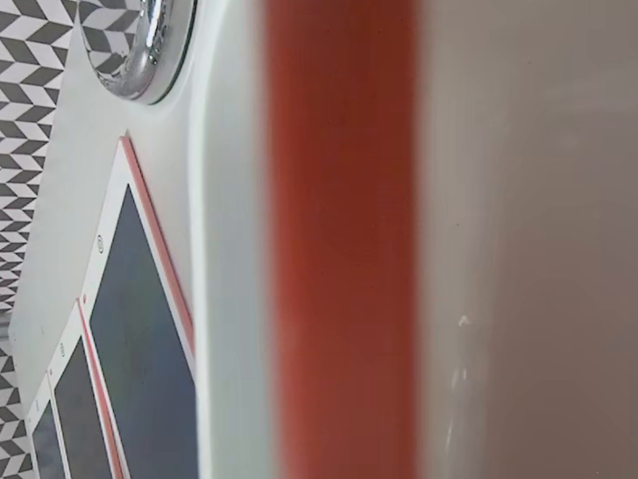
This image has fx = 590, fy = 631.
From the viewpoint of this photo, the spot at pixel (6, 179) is 62 cm away.
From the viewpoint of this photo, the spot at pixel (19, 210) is 67 cm away.
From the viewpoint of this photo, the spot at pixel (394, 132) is 5 cm away.
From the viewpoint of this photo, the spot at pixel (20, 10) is 46 cm away.
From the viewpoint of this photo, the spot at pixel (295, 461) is 5 cm away.
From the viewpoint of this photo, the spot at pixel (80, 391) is 48 cm away.
